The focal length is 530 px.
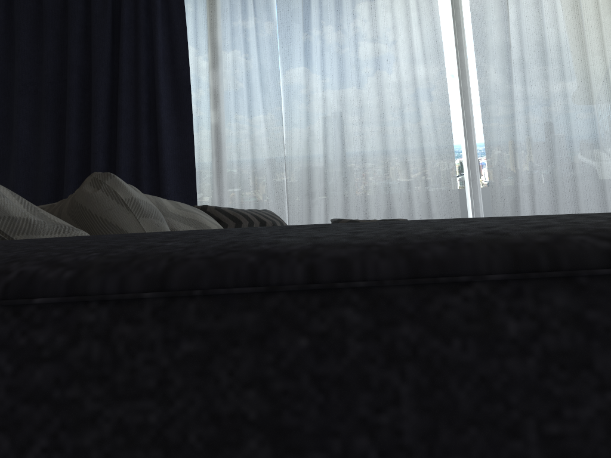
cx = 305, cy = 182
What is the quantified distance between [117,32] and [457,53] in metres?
2.37

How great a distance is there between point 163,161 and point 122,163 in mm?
278

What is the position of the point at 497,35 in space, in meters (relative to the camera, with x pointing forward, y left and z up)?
(3.45, -1.26, 0.96)

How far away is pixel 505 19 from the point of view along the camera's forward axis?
3.38 m

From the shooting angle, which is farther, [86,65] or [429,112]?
[86,65]

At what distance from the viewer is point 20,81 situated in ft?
12.0

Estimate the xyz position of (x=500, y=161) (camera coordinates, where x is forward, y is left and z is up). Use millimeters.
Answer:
(3370, -1249, 128)

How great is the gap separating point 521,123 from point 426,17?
0.95m

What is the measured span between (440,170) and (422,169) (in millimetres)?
122

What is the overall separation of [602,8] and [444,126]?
127 cm

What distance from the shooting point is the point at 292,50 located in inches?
142

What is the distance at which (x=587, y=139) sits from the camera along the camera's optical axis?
10.8 ft

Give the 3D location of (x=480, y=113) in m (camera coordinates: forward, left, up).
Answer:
(3.60, -1.19, 0.47)

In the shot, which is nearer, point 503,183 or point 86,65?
point 503,183

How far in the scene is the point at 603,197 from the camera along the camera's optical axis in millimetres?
3212

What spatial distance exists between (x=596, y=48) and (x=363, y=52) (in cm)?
149

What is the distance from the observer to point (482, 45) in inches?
135

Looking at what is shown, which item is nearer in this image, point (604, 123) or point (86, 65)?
point (604, 123)

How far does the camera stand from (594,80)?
11.1 feet

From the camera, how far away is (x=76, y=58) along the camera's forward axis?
3649 mm

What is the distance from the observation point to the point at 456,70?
359 centimetres
